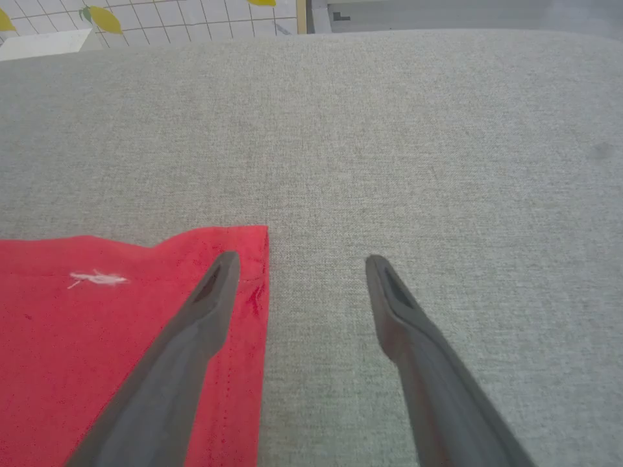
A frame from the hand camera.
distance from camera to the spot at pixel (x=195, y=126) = 193 millimetres
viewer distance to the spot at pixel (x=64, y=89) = 219 millimetres
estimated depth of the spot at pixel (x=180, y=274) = 138 millimetres
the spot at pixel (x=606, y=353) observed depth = 131 millimetres
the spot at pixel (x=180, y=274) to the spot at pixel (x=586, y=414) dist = 169 millimetres
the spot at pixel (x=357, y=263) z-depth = 147 millimetres
